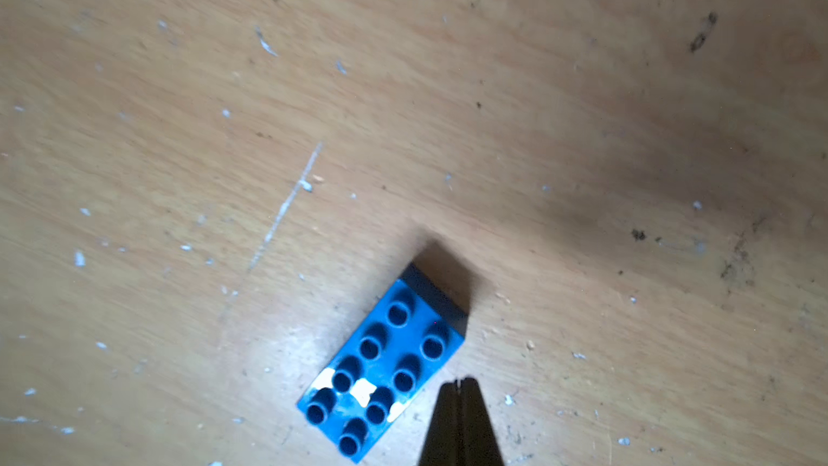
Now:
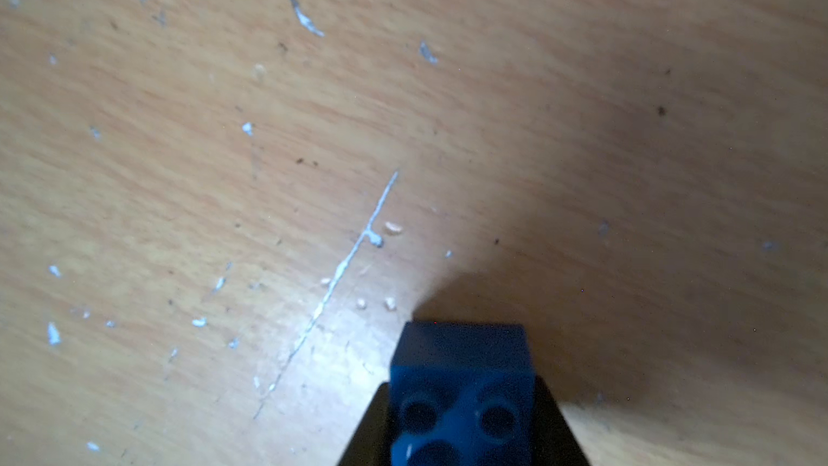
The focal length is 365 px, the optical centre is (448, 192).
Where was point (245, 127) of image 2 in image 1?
[224, 112]
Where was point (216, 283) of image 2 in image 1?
[199, 219]
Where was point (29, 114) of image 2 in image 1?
[77, 102]
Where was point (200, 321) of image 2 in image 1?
[187, 246]
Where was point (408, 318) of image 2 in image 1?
[328, 240]
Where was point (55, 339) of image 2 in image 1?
[80, 262]
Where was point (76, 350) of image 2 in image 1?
[95, 270]
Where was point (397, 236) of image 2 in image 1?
[321, 184]
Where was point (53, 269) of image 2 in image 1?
[84, 210]
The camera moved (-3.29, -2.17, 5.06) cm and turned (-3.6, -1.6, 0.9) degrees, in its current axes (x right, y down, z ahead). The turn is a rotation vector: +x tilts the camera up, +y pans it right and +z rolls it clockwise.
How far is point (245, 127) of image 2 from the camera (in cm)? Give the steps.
Same point in image 1: (224, 112)
Lens distortion: small
Corrected for the turn = (224, 112) rotated by (3.6, 1.6, -0.9) degrees = (233, 93)
Parallax in y = 93 - 127 = -34 px
Pixels from centre = 93 - 192 = -99 px
Depth = (focal length * move down - pixels from centre * move ahead) / parallax = (365 * (-2.17) - (-99) * 5.06) / (-34) = (-792.05 - (-500.94)) / (-34) = -291.11 / (-34) = 8.6 cm
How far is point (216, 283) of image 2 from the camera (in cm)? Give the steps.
Same point in image 1: (199, 219)
Lens distortion: small
Corrected for the turn = (199, 219) rotated by (3.6, 1.6, -0.9) degrees = (215, 199)
Parallax in y = 199 - 283 = -84 px
Pixels from centre = 199 - 192 = 7 px
Depth = (focal length * move down - pixels from centre * move ahead) / parallax = (365 * (-2.17) - 7 * 5.06) / (-84) = (-792.05 - 35.42) / (-84) = -827.47 / (-84) = 9.9 cm
